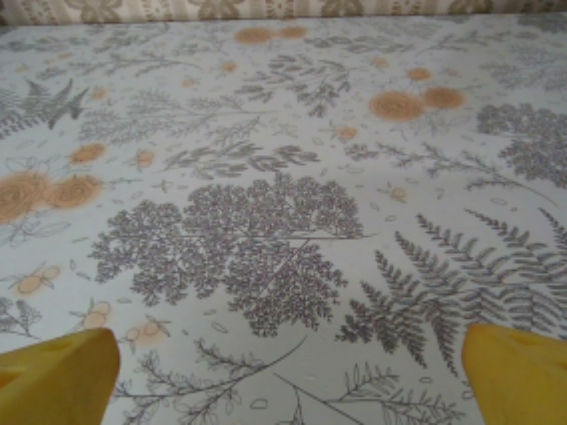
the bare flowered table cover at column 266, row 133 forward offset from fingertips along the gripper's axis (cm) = 19
